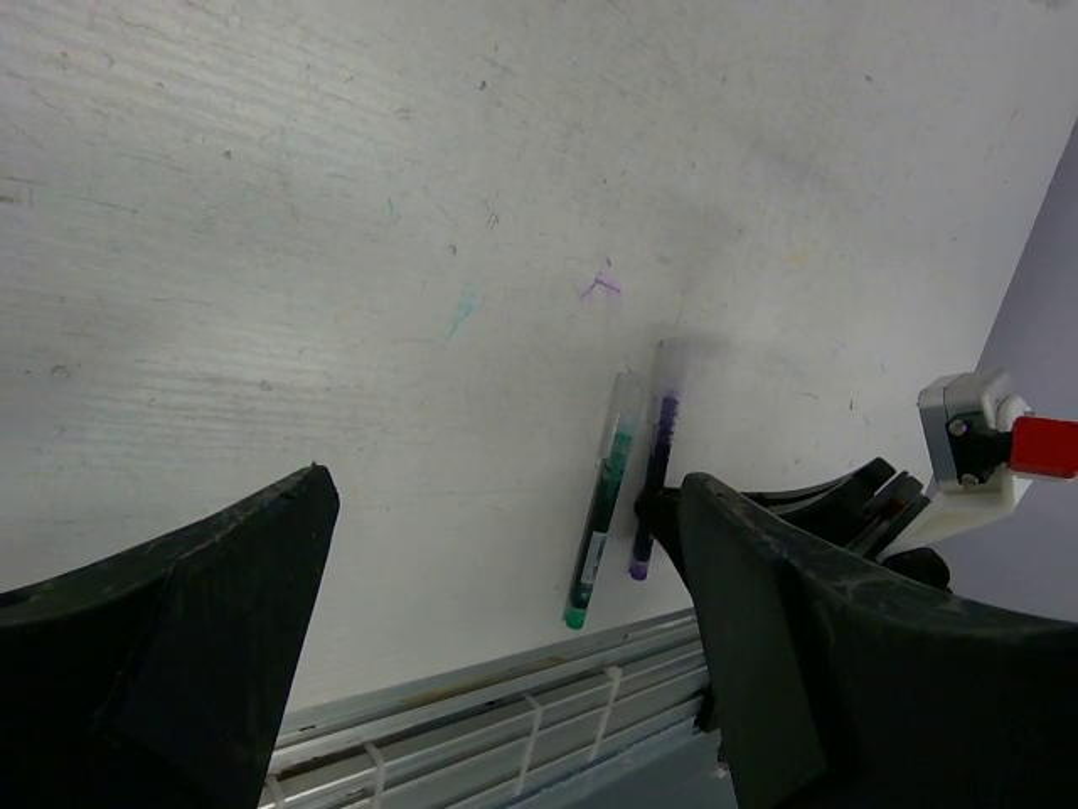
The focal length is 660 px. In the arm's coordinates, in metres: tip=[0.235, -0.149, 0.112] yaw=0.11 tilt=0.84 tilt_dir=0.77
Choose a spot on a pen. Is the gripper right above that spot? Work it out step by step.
Pen: at (627, 400)
Spot straight below the gripper: (314, 372)
Gap right in the image ≈ 0.154 m
Gap up in the image ≈ -0.051 m
Image right, in the arm's axes = (cos(yaw), sin(yaw)) = (cos(0.11), sin(0.11)) = (0.994, 0.110)
Image up, in the arm's axes = (-sin(yaw), cos(yaw)) = (-0.110, 0.994)
Move = gap right · image right + gap up · image up = 0.154 · (0.994, 0.110) + (-0.051) · (-0.110, 0.994) = (0.159, -0.034) m
New position = tip + move = (0.235, -0.149) + (0.159, -0.034) = (0.394, -0.183) m
Length of the move = √(0.159² + (-0.034)²) = 0.163 m
Lined up (within 0.02 m)? 0.163 ≥ 0.02, so no
